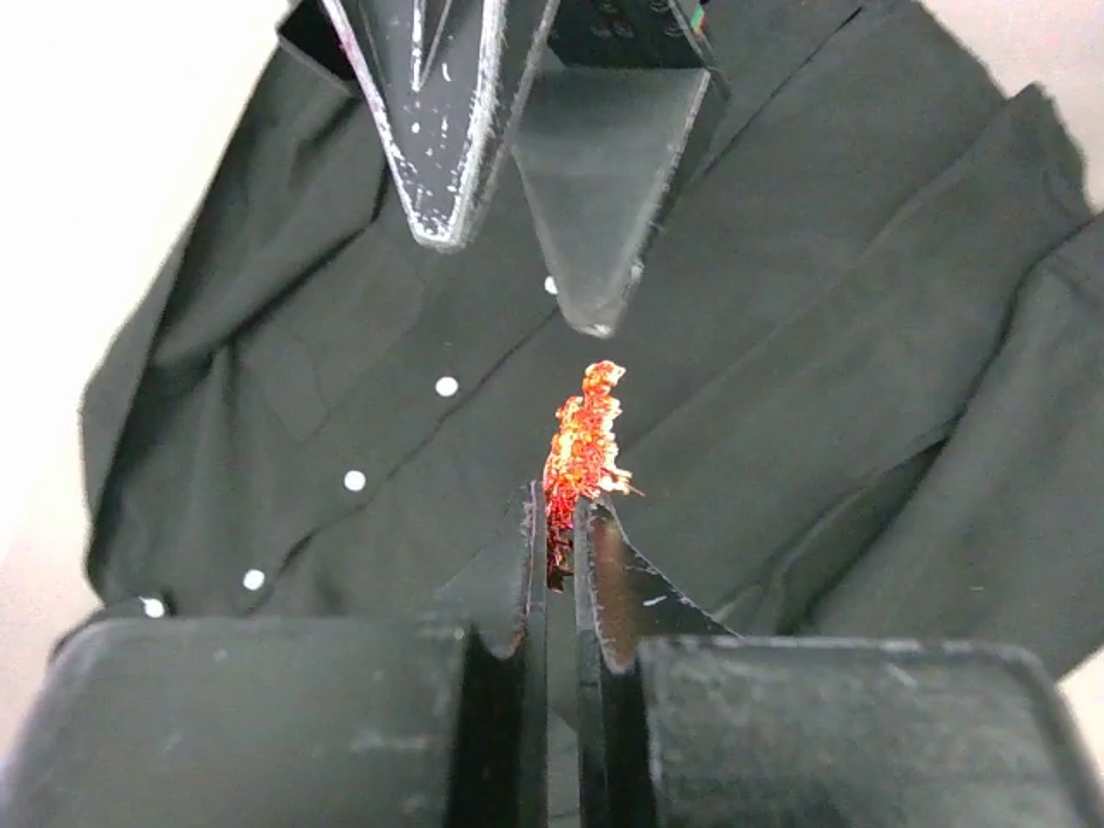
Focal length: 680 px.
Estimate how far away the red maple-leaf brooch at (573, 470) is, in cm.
14.7
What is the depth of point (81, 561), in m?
0.49
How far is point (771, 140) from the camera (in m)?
0.37
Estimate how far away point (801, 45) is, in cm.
37.3
